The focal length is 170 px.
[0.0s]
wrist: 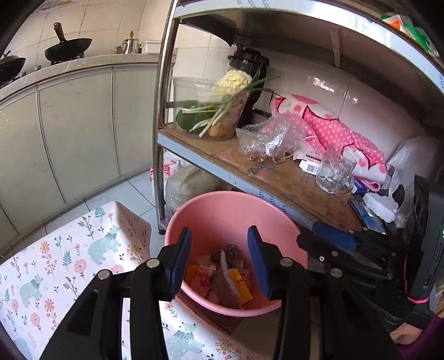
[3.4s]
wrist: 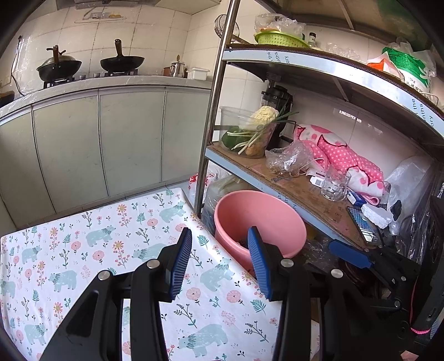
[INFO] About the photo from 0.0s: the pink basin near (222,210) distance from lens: 33.8 centimeters.
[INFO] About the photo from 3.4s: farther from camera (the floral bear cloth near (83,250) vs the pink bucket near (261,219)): The pink bucket.
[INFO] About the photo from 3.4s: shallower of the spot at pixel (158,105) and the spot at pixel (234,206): The spot at pixel (234,206).
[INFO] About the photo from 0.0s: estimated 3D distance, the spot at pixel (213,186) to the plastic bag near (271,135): 29.4 centimeters.
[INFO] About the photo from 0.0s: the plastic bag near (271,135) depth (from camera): 33.1 centimeters.
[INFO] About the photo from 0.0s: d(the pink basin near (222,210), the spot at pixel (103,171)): 83.8 centimeters.
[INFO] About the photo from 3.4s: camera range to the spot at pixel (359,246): 30.3 centimeters.
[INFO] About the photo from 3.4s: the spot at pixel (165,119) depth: 94.3 centimeters.
